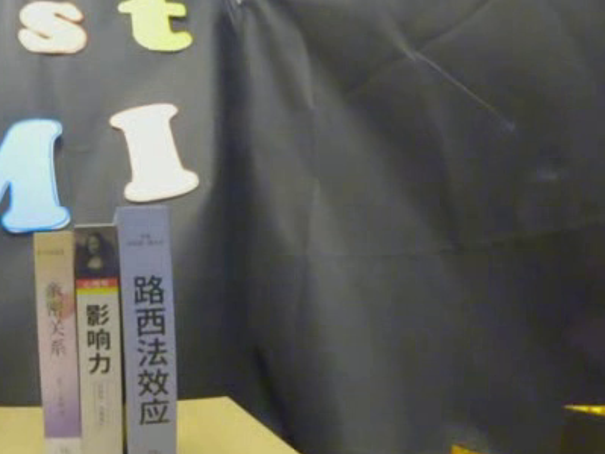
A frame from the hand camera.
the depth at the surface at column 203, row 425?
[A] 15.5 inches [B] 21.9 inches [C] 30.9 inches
B

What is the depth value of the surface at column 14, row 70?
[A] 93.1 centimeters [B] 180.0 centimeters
A

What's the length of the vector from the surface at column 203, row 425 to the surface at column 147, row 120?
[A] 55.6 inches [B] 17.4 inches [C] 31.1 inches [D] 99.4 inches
C

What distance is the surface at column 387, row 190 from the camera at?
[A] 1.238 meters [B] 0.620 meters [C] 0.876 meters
C

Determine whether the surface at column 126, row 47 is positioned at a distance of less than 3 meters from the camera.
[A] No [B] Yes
B

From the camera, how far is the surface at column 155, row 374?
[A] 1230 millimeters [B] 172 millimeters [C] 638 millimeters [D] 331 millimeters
D

